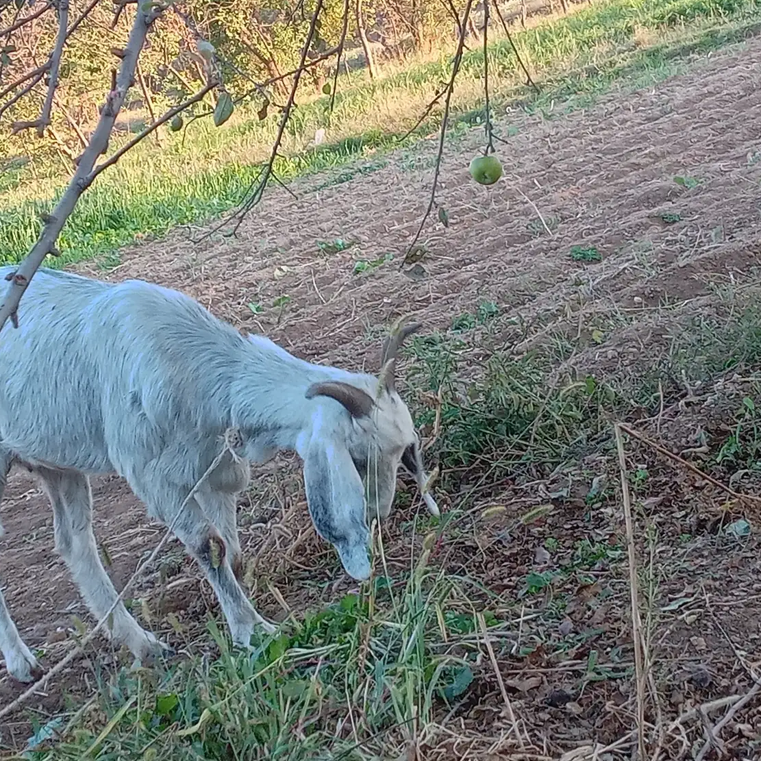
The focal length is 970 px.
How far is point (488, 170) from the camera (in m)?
2.29
